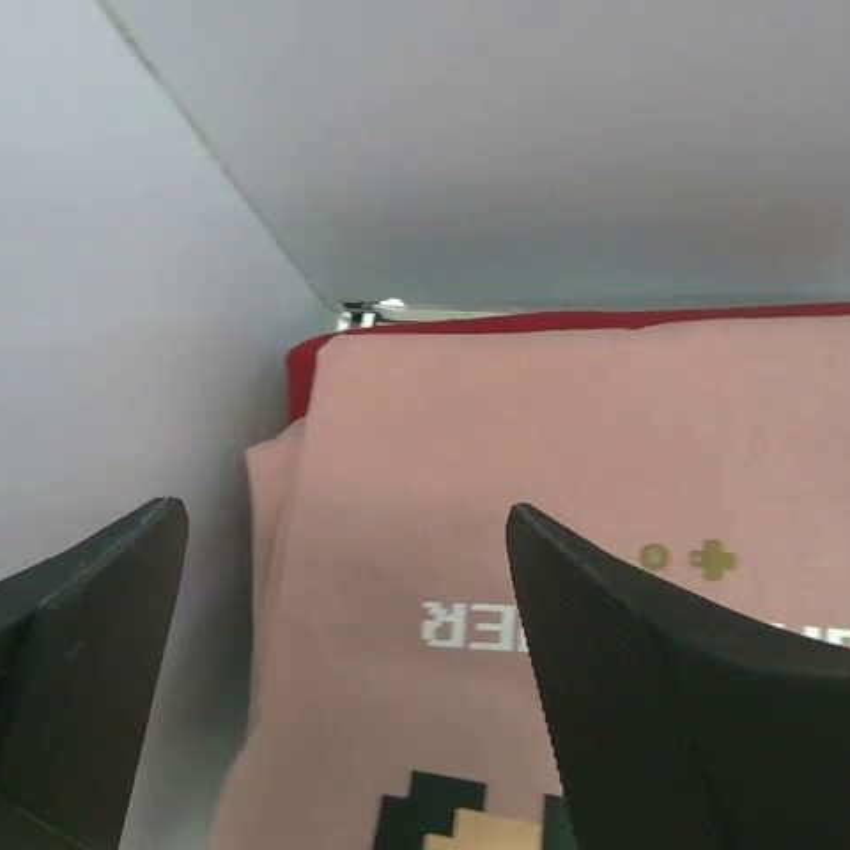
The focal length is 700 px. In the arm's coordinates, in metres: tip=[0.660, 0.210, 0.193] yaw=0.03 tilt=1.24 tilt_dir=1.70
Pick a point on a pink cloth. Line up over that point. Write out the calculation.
Pink cloth: pixel (769, 441)
Going straight down, the gripper lands at: (409, 566)
Offset right in the picture ≈ 0.108 m
Offset up in the picture ≈ 0.033 m
Picture right, in the arm's axes = (cos(yaw), sin(yaw)) = (cos(0.03), sin(0.03)) = (1.000, 0.030)
Picture up, in the arm's axes = (-sin(yaw), cos(yaw)) = (-0.030, 1.000)
Move = offset right × picture right + offset up × picture up = 0.108 × (1.000, 0.030) + 0.033 × (-0.030, 1.000) = (0.107, 0.036) m
Target = tip + move = (0.660, 0.210) + (0.107, 0.036) = (0.767, 0.246) m
Length of the move = √(0.107² + 0.036²) = 0.113 m
Lined up already (within 0.02 m)? 0.113 ≥ 0.02, so no
